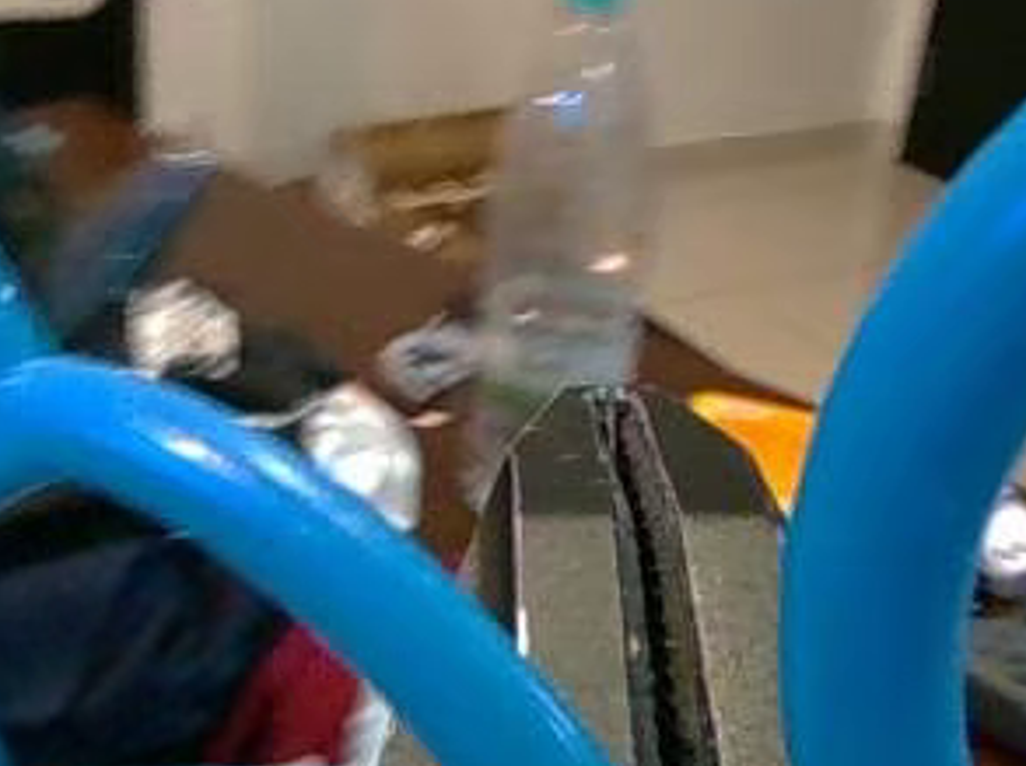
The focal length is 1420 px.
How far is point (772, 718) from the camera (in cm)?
6.8
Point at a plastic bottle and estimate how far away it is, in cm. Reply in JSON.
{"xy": [572, 197], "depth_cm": 61.3}
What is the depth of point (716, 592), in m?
0.076
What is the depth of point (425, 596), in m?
0.065
